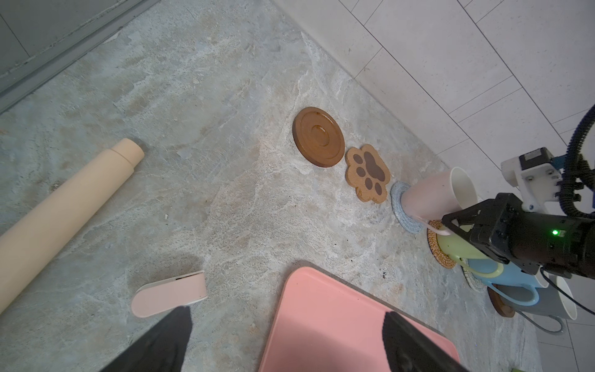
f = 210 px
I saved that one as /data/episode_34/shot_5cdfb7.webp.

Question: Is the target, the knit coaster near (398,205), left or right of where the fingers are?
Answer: right

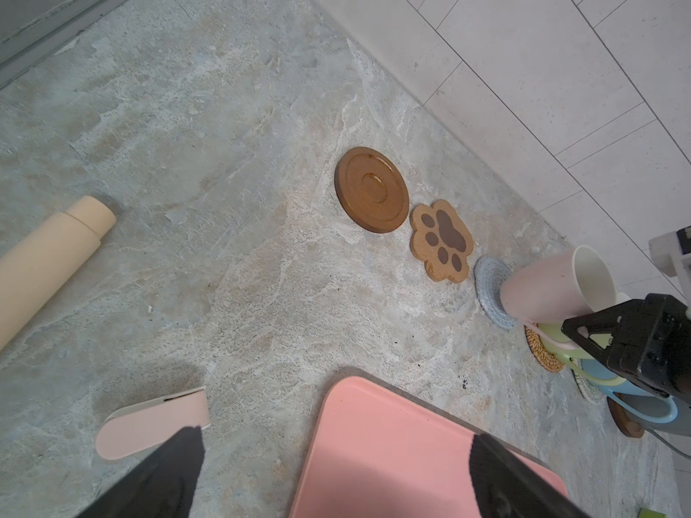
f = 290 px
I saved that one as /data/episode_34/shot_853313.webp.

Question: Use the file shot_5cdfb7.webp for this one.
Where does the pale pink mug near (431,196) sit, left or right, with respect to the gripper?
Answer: right

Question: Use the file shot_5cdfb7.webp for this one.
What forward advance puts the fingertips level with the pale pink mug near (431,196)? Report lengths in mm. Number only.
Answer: 283

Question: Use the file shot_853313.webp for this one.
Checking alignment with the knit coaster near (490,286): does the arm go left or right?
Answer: right

